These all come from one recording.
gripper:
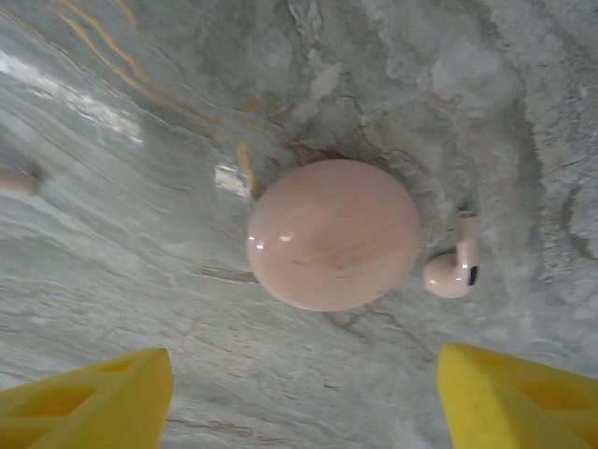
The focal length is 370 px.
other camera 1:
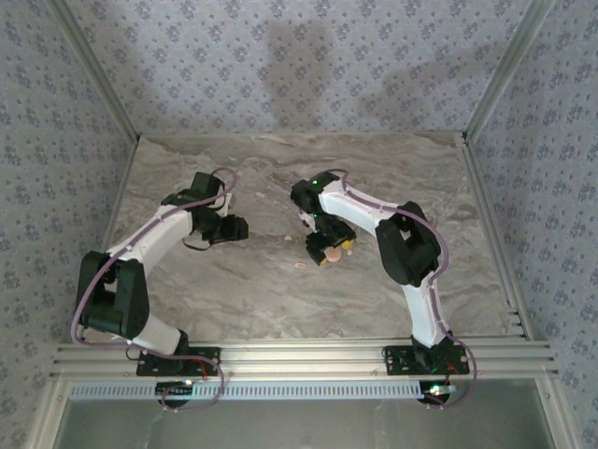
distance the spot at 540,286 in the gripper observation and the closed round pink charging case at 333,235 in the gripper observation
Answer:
102 mm
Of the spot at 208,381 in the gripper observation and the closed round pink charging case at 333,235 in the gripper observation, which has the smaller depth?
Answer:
the closed round pink charging case at 333,235 in the gripper observation
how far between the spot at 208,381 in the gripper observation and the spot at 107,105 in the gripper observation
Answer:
131 mm
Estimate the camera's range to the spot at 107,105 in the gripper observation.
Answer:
89 mm
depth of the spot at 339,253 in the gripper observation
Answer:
96 mm
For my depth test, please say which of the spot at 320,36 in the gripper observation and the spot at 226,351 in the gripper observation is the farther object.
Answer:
the spot at 226,351 in the gripper observation
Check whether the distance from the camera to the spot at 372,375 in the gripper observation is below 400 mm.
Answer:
yes
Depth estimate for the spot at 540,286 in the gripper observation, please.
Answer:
143 mm
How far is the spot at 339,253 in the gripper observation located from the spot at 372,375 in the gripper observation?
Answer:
106 mm
